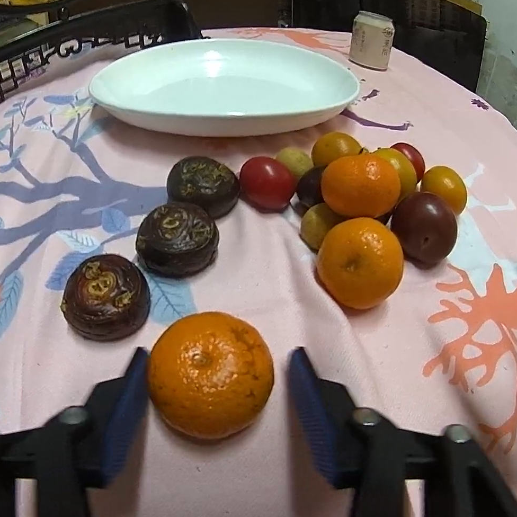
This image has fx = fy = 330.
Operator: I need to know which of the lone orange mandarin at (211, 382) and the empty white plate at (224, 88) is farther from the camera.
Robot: The empty white plate
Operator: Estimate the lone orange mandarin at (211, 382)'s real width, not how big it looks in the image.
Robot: ~4.2 centimetres
